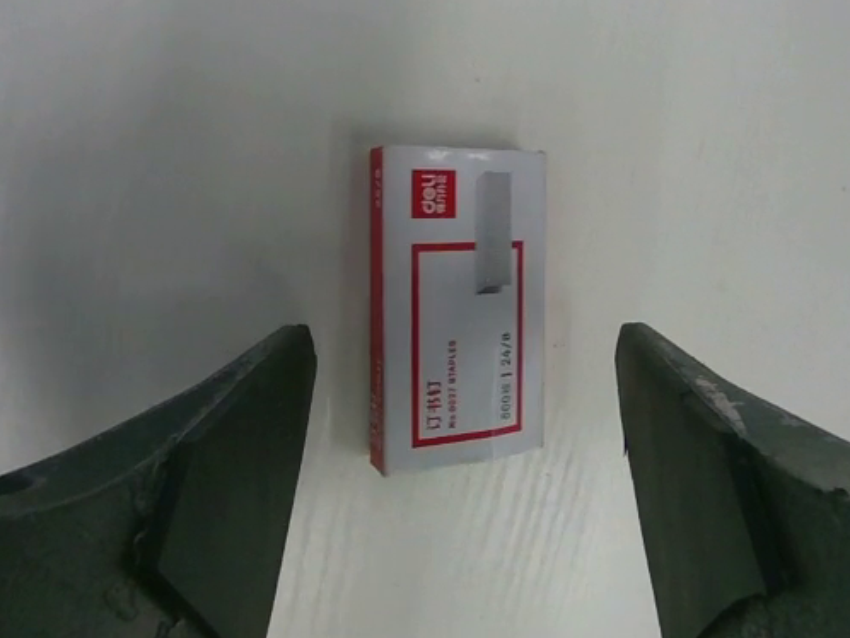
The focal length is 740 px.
fingertip plane to the small box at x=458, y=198 = 1.0 in
